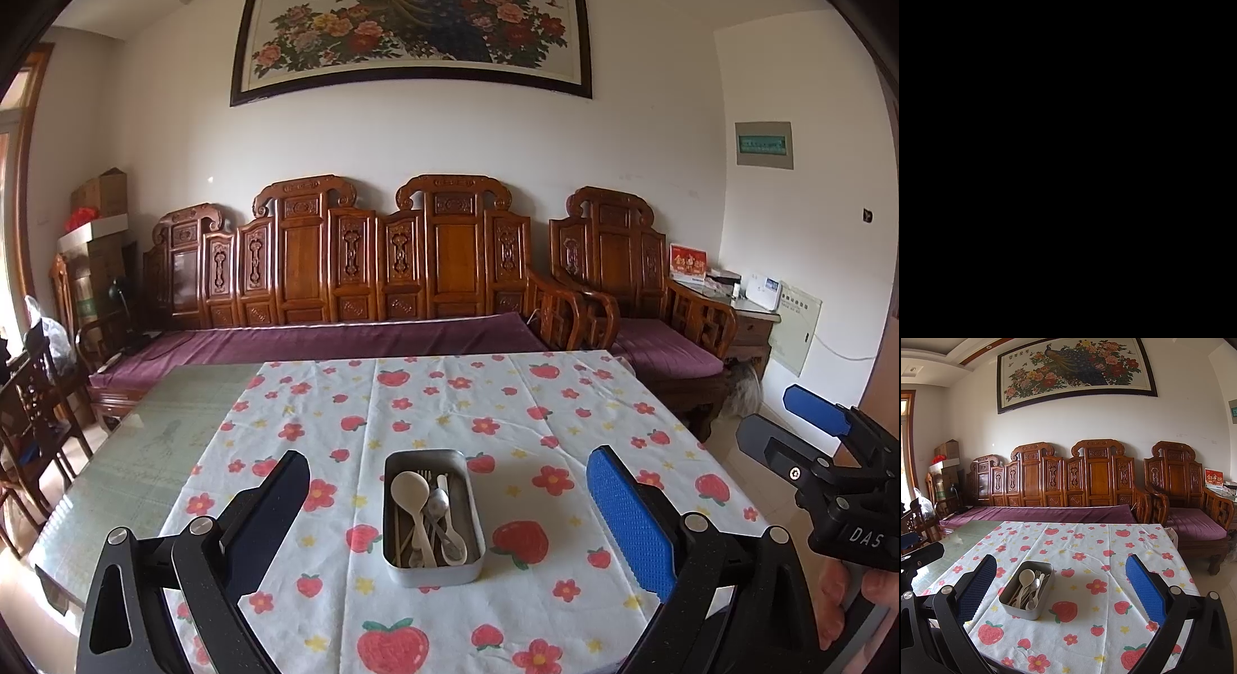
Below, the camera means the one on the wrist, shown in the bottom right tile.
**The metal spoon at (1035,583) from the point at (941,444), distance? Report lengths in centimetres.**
Roughly 238.1 cm

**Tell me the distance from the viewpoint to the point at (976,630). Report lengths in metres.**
Roughly 0.289 m

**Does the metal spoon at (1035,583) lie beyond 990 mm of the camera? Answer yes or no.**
No

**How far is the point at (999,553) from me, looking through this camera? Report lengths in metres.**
Roughly 0.670 m

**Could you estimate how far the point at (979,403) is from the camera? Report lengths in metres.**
Roughly 1.568 m

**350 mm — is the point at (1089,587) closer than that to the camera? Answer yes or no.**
No

